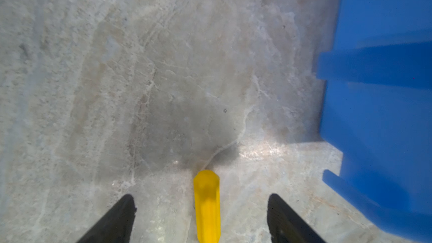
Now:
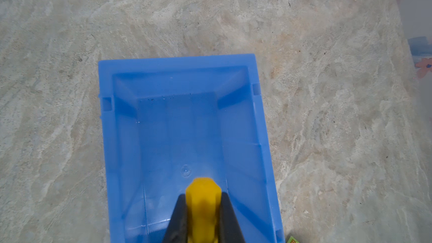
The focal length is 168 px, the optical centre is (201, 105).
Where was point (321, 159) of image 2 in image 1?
out of view
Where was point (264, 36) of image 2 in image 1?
out of view
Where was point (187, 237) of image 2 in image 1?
on the gripper
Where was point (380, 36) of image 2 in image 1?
out of view
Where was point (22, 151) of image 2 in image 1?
out of view
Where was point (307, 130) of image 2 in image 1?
out of view
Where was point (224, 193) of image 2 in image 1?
moved
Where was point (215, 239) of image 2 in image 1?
on the gripper
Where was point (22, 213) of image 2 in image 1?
out of view
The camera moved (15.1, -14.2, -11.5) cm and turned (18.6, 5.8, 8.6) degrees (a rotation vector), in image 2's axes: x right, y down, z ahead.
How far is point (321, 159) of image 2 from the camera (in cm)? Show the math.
Match in image 1: out of view, so can't triangulate
Estimated depth ≈ 31.3 cm
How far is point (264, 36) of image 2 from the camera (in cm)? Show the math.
Match in image 1: out of view, so can't triangulate
Estimated depth ≈ 31.5 cm
